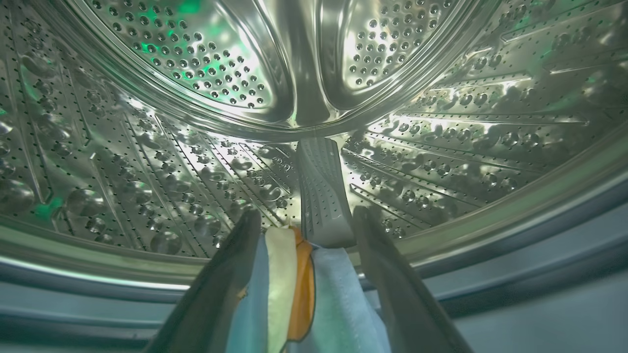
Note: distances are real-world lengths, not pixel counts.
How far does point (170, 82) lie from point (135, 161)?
13.6cm

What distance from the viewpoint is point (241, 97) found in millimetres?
381

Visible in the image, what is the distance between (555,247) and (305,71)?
316 mm

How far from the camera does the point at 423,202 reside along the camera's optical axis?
0.875ft

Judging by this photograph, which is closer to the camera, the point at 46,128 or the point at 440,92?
the point at 46,128

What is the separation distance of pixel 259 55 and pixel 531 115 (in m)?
0.311

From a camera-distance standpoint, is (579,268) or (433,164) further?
(433,164)

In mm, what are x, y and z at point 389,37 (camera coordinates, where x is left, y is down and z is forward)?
(-104, -178, 322)

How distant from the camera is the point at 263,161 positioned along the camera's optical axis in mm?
372

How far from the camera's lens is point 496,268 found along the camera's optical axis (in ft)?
0.386

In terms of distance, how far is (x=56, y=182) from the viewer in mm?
214

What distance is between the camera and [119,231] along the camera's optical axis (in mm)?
233

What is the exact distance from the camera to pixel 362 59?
0.343 m

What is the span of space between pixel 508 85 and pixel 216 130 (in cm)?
38.1

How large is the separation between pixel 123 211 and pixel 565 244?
0.338 m

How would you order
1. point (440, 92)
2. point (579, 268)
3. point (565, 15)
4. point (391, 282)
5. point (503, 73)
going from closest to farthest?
point (391, 282) < point (579, 268) < point (565, 15) < point (503, 73) < point (440, 92)

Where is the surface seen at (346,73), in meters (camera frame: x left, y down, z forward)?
(-0.050, -0.140, 0.353)

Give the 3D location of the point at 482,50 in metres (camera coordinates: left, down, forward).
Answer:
(-0.198, -0.139, 0.275)

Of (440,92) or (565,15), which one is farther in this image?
(440,92)

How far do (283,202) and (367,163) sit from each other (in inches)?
5.11

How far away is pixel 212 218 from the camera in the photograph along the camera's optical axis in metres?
0.289

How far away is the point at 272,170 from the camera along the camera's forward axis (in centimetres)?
36.0

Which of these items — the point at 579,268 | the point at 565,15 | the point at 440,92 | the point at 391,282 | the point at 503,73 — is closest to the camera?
the point at 391,282
